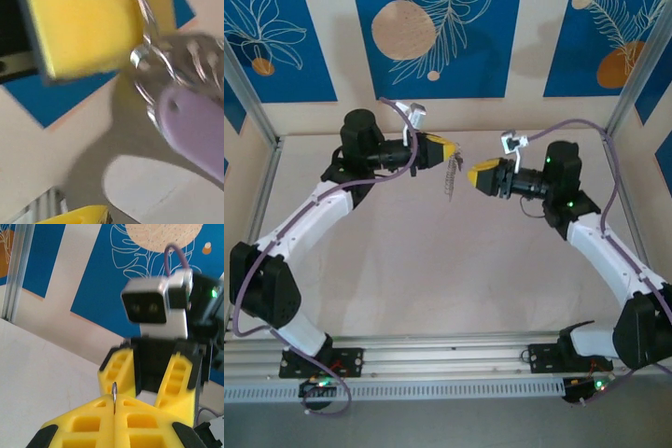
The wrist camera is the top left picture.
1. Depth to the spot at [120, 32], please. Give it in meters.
Estimated at 0.107 meters.
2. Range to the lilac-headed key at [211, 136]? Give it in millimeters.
108 millimeters, roughly.
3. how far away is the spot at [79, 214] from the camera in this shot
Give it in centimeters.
Somewhere near 8.8 centimeters.
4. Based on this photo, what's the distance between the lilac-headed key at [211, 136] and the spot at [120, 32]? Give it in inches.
My estimate is 1.6 inches.
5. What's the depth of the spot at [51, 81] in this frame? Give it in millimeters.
I'd say 134 millimeters.
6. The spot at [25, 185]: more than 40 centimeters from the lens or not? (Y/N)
Y
